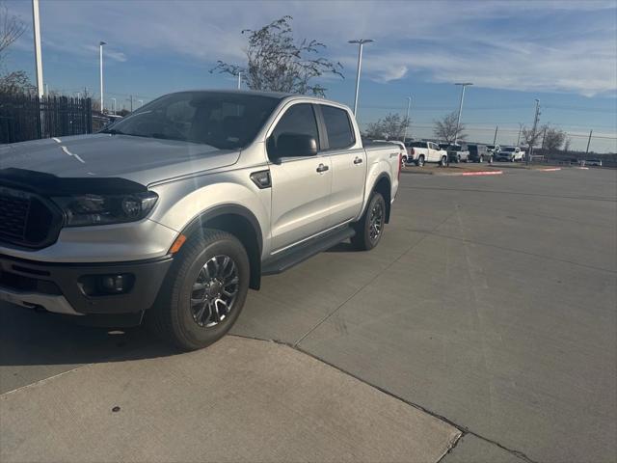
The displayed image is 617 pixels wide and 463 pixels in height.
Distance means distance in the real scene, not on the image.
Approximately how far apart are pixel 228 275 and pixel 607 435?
8.50 ft

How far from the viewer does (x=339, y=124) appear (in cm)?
551

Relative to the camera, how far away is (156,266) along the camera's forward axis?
110 inches

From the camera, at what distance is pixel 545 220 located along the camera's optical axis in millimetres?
10406

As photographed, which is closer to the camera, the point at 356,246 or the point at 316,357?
the point at 316,357

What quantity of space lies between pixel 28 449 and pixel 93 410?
0.38 metres

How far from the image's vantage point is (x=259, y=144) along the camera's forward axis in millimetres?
3762

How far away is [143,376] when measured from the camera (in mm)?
2980

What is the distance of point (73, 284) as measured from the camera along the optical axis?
8.75 feet

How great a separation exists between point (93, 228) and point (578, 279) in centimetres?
570

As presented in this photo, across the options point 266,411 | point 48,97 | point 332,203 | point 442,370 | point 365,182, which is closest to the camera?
point 266,411

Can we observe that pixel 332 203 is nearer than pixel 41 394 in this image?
No

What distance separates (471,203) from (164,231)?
439 inches

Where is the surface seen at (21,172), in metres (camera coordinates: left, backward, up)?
(1.74, -2.84, 0.36)

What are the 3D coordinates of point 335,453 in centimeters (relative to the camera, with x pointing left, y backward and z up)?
(-14, -240, -114)

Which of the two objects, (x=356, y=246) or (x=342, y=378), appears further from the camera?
(x=356, y=246)

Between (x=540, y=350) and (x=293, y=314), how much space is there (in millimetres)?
2044

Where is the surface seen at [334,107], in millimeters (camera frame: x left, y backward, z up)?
(-298, -5445, 1445)

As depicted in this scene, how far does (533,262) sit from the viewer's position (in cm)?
652

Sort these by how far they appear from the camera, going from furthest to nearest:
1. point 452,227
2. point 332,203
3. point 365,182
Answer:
point 452,227, point 365,182, point 332,203

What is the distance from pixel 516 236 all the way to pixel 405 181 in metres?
10.3

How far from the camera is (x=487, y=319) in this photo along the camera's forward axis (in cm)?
432

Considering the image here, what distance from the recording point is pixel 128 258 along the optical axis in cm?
271
